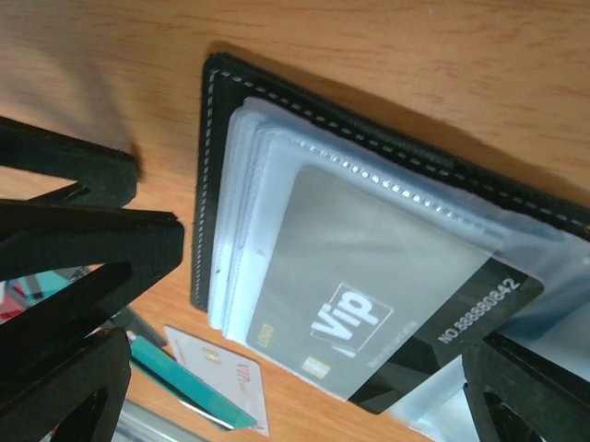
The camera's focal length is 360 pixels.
**Tearing strips off a print of this image starting at its top, which of the black Vip card seen at (x=367, y=284) or the white card seen at (x=228, y=372) is torn away first?**
The black Vip card

**With image rows numbered from the top starting at zero, is the row number of the black Vip card seen at (x=367, y=284) larger than that of the white card seen at (x=228, y=372)?**
No

**To bring the black Vip card seen at (x=367, y=284) horizontally closer to the white card seen at (x=228, y=372), is moving it rightward in the image the wrong way?**
Yes

**With pixel x growing to the right, is the x of the white card seen at (x=228, y=372) minus the x of the black Vip card seen at (x=367, y=284) positive or negative?**
Negative

**If this photo were converted to a disparity image with closer points shown lighter, which would be darker, the black Vip card seen at (x=367, y=284) or the white card seen at (x=228, y=372)?**
The white card

